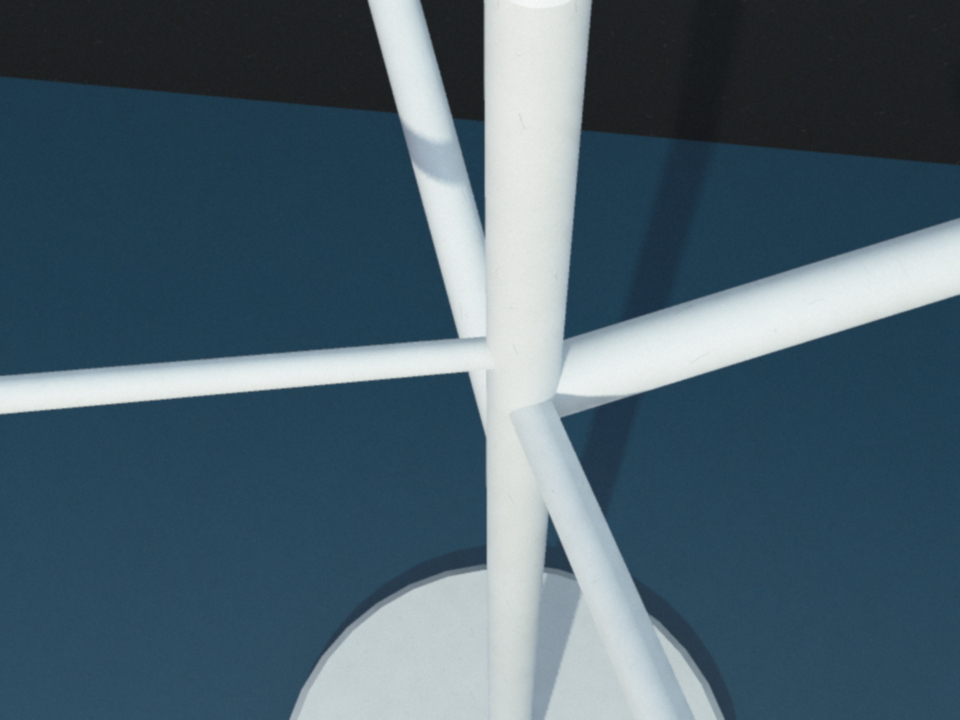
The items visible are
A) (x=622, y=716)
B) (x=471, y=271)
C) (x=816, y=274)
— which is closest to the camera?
(x=816, y=274)

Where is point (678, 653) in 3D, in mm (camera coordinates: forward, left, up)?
(578, -65, -96)

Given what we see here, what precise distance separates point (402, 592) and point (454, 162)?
291mm

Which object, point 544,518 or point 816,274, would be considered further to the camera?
point 544,518

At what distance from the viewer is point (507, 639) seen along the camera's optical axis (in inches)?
15.80

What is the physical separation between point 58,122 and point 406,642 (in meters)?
0.26

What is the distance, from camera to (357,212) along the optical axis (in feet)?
2.19

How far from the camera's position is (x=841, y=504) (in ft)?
2.02

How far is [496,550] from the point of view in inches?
13.82

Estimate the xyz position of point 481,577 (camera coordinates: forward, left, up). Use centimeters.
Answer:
(59.0, -0.1, -7.3)

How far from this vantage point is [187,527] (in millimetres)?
613

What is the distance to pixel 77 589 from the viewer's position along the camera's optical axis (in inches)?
23.76

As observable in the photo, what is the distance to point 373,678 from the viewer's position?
575 mm

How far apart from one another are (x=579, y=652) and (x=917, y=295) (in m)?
0.31

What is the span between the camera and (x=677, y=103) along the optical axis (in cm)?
65.9

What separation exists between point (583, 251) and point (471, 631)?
0.515 ft

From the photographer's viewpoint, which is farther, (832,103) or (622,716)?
(832,103)

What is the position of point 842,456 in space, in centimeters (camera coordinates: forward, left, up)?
(62.3, -12.8, -3.4)

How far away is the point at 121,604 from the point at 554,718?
0.502ft

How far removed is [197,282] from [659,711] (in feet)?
1.47

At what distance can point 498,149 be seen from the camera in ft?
0.71

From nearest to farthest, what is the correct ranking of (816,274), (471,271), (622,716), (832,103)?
1. (816,274)
2. (471,271)
3. (622,716)
4. (832,103)

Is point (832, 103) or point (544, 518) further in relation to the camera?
point (832, 103)
